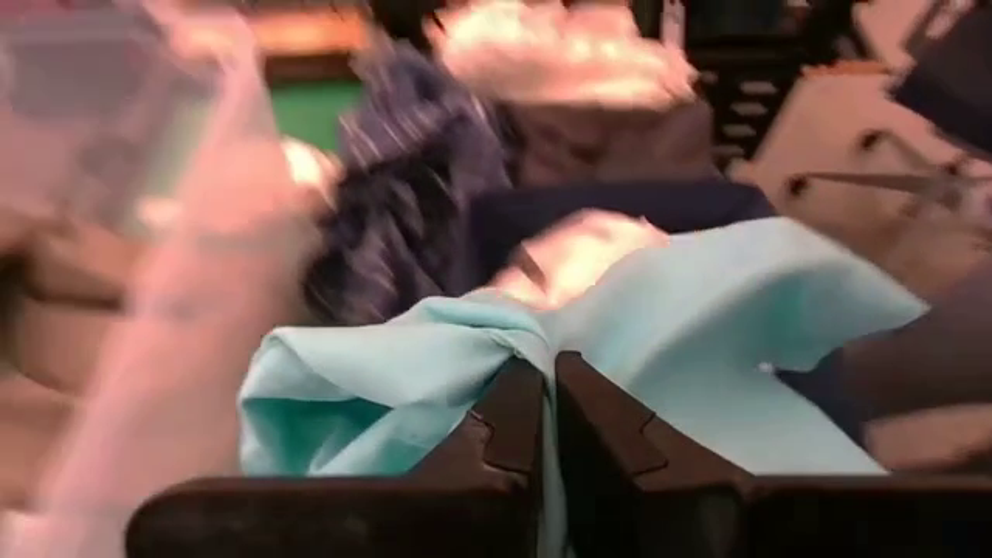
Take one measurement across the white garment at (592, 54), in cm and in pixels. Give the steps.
Real span ≈ 33.7 cm
Edges: (435, 47), (683, 59)
Apparent span = √((683 - 435)² + (59 - 47)²) = 248 px
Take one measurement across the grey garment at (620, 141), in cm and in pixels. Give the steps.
Real span ≈ 21.6 cm
Edges: (520, 146), (710, 137)
Apparent span = √((710 - 520)² + (146 - 137)²) = 190 px
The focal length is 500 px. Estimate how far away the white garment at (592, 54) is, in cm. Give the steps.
Distance from the camera = focal length · real span / apparent span = 500 · 33.7 / 248 = 67.9 cm
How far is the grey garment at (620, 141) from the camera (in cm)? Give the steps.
Distance from the camera = focal length · real span / apparent span = 500 · 21.6 / 190 = 56.8 cm
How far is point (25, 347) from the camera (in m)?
0.377
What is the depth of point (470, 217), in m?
0.467
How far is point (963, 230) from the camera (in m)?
1.600
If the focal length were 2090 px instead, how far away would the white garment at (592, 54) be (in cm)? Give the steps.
Distance from the camera = focal length · real span / apparent span = 2090 · 33.7 / 248 = 284.0 cm
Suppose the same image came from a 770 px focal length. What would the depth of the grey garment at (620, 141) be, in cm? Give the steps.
Distance from the camera = focal length · real span / apparent span = 770 · 21.6 / 190 = 87.5 cm
